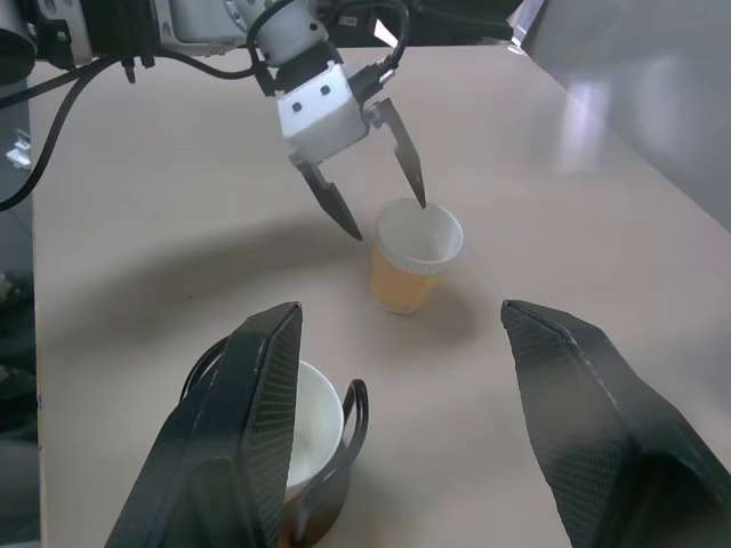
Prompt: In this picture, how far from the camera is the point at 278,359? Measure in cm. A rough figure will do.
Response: 8 cm from the camera.

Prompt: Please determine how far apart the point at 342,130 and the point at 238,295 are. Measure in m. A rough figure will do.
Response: It's about 0.16 m.

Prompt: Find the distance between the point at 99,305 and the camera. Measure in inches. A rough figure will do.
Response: It's roughly 14 in from the lens.

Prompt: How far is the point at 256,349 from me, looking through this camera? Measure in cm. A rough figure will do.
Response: Roughly 7 cm.

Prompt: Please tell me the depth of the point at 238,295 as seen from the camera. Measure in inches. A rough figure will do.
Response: Depth: 15 in.

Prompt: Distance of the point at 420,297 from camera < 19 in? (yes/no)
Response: Yes.

